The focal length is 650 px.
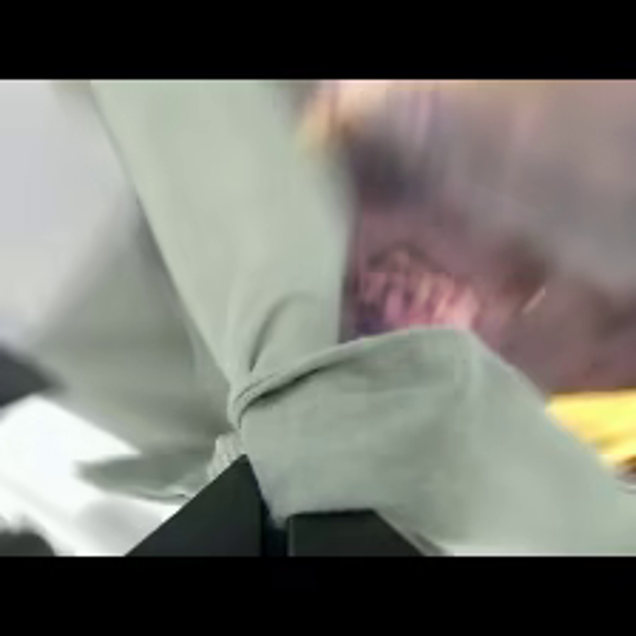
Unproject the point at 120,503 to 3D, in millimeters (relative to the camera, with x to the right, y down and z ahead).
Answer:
(-139, 134, 580)

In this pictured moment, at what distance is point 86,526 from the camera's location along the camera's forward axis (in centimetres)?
61.0

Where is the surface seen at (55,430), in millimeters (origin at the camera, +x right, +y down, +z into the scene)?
(-209, 73, 615)

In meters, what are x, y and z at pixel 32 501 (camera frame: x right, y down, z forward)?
(-0.242, 0.147, 0.649)

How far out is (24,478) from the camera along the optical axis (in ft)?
2.123

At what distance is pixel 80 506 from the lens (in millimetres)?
612

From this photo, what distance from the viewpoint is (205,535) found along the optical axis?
13.2 centimetres

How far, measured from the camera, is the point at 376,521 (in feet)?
0.458

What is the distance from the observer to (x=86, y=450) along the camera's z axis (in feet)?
1.941

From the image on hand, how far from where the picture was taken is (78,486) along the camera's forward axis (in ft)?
1.990

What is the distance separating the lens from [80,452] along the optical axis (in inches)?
23.53

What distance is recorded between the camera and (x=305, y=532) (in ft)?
0.439
